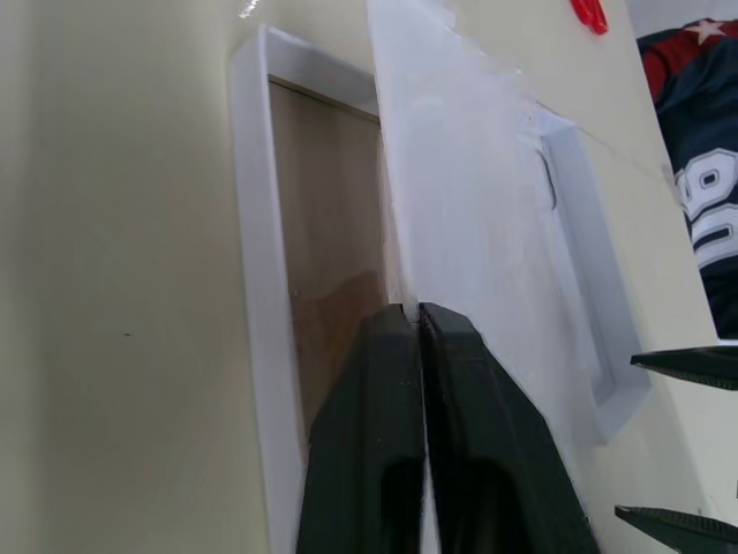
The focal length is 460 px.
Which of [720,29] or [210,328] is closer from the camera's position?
[210,328]

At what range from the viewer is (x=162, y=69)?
0.447 feet

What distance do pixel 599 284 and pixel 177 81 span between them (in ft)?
0.90

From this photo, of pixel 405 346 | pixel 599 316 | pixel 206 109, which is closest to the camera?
pixel 405 346

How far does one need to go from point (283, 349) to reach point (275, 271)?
0.072 feet

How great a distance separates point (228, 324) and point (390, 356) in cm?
7.3

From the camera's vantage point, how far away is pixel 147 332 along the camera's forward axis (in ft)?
0.38

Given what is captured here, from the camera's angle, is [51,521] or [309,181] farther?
[309,181]

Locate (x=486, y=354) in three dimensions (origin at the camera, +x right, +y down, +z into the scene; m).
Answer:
(0.019, 0.012, 0.074)

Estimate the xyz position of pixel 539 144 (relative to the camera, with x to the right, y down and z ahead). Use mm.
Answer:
(115, -90, 305)

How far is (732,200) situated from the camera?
2.556 ft

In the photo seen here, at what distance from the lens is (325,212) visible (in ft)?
0.53

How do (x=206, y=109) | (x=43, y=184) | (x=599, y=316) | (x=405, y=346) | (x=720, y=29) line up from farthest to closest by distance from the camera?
1. (x=720, y=29)
2. (x=599, y=316)
3. (x=206, y=109)
4. (x=43, y=184)
5. (x=405, y=346)

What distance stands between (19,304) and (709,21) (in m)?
1.08

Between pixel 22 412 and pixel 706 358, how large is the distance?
21.9 centimetres

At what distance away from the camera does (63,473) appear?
0.10 metres

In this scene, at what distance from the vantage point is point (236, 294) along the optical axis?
134 millimetres

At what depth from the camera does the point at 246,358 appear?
0.13m

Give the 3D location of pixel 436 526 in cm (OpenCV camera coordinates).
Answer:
(1.0, 3.7, 6.8)

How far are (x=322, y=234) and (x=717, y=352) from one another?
0.520 ft

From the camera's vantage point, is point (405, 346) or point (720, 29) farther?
point (720, 29)

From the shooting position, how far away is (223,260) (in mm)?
134

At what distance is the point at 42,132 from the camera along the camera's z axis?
11.0 cm
